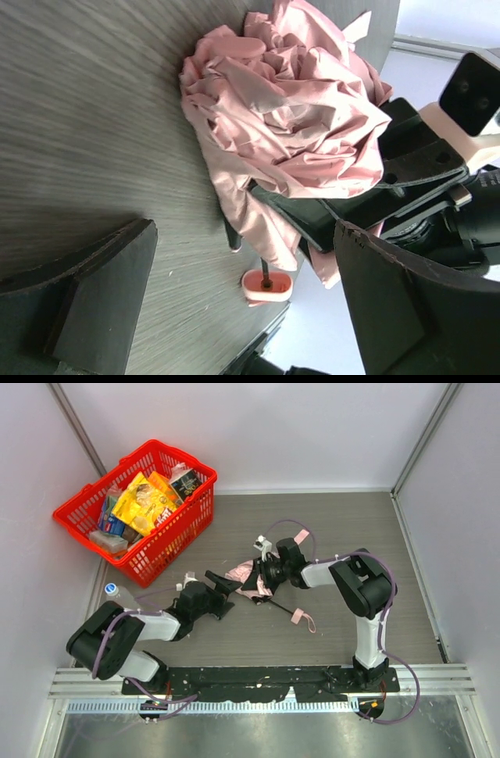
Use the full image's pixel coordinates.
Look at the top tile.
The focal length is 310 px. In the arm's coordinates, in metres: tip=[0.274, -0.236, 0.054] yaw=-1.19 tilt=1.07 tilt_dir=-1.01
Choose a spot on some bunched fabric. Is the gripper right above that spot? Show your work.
Bunched fabric: at (289, 117)
Where the gripper would land: (173, 196)
Offset right in the image ≈ 0.024 m
Offset up in the image ≈ 0.051 m
Image right, in the arm's axes = (cos(yaw), sin(yaw)) = (cos(-1.19), sin(-1.19)) = (0.372, -0.928)
Image up, in the arm's axes = (-sin(yaw), cos(yaw)) = (0.928, 0.372)
Move = offset right · image right + offset up · image up = 0.024 · (0.372, -0.928) + 0.051 · (0.928, 0.372) = (0.056, -0.003) m
New position = tip + move = (0.274, -0.236) + (0.056, -0.003) = (0.330, -0.239) m
Distance to move = √(0.056² + (-0.003)²) = 0.056 m
Lined up (within 0.02 m)? 0.056 ≥ 0.02, so no
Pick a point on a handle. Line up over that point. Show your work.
Handle: at (266, 284)
Where the gripper would land: (173, 196)
Offset right in the image ≈ 0.081 m
Offset up in the image ≈ -0.181 m
Image right, in the arm's axes = (cos(yaw), sin(yaw)) = (cos(-1.19), sin(-1.19)) = (0.372, -0.928)
Image up, in the arm's axes = (-sin(yaw), cos(yaw)) = (0.928, 0.372)
Move = offset right · image right + offset up · image up = 0.081 · (0.372, -0.928) + (-0.181) · (0.928, 0.372) = (-0.138, -0.143) m
New position = tip + move = (0.274, -0.236) + (-0.138, -0.143) = (0.136, -0.379) m
Distance to move = √((-0.138)² + (-0.143)²) = 0.199 m
Already lined up (within 0.02 m)? 0.199 ≥ 0.02, so no
